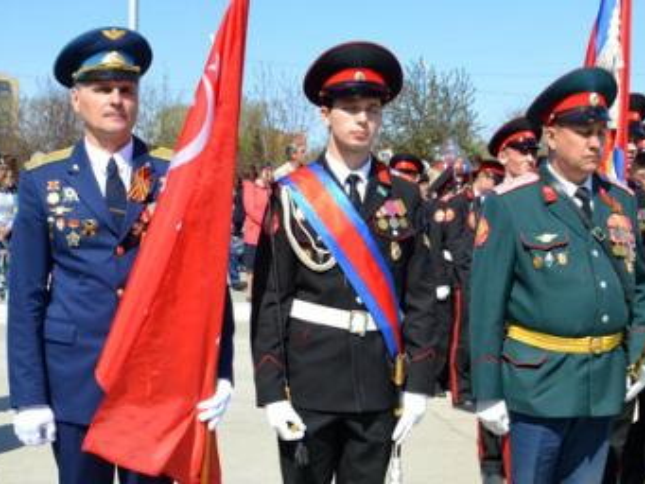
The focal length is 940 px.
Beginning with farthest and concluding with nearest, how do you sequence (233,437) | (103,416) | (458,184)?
(458,184) → (233,437) → (103,416)

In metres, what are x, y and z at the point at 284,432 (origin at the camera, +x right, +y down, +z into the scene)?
(-0.14, 0.72, 3.56)

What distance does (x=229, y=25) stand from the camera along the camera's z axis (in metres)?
3.25

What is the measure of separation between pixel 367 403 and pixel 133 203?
118 cm

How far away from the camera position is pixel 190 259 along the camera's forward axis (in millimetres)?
3199

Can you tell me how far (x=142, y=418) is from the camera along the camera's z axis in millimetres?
3149

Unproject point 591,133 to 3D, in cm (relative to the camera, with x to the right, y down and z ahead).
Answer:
(107, -43, 372)

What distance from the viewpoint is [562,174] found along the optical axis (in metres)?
3.81

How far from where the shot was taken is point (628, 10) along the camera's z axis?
546 cm

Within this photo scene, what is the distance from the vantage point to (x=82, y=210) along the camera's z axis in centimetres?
327

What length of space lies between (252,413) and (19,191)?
443 cm

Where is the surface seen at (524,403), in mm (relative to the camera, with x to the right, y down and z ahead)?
(790, 631, 3655)

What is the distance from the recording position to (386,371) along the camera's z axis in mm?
3691

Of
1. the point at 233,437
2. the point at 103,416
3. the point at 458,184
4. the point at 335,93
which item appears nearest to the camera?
the point at 103,416

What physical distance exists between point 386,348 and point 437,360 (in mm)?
205

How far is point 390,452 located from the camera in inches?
147

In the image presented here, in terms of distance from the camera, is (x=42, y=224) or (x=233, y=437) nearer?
(x=42, y=224)

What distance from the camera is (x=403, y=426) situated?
3.65 m

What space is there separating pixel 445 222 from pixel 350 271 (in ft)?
16.1

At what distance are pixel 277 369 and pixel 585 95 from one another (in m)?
1.64

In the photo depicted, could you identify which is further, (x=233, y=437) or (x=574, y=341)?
(x=233, y=437)

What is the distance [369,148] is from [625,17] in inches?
96.6
